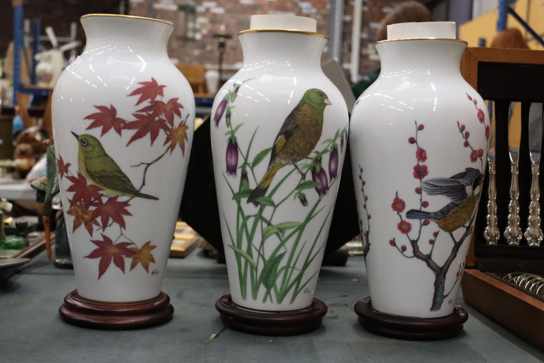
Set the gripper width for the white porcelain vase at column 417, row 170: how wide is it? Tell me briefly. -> Looks like 5.5 inches.
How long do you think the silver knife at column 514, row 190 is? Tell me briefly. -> 7.3 inches end to end.
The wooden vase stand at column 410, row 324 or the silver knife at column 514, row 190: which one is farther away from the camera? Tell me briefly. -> Looks like the silver knife.
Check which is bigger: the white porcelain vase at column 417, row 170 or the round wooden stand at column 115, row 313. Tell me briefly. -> Looks like the white porcelain vase.
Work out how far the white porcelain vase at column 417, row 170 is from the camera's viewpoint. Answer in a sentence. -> It's about 35.7 inches away.
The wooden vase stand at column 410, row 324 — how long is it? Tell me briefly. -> Around 4.5 inches long.
